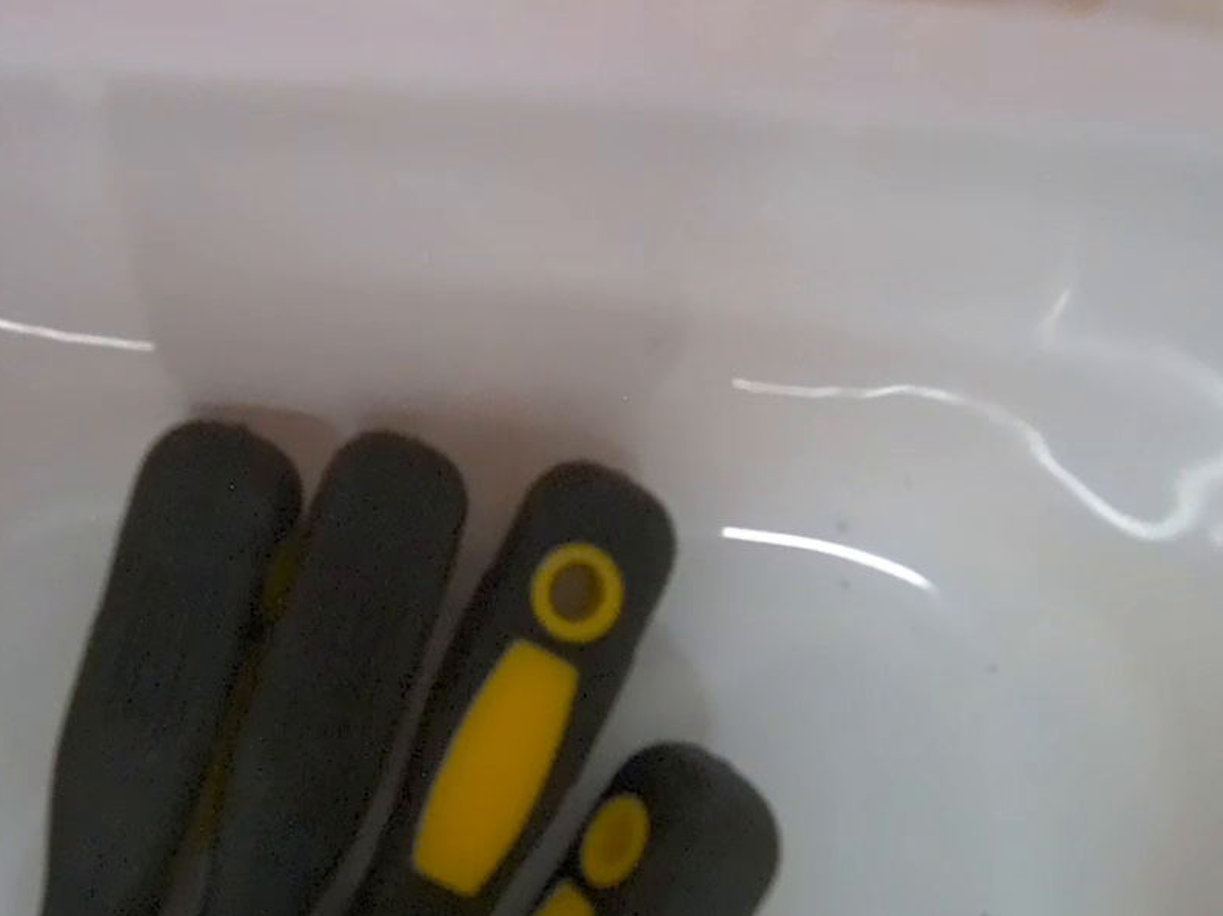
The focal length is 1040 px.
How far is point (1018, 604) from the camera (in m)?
0.105
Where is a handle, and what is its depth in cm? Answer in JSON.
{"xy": [216, 496], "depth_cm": 9.4}
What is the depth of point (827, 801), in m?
0.108
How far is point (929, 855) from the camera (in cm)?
10.9
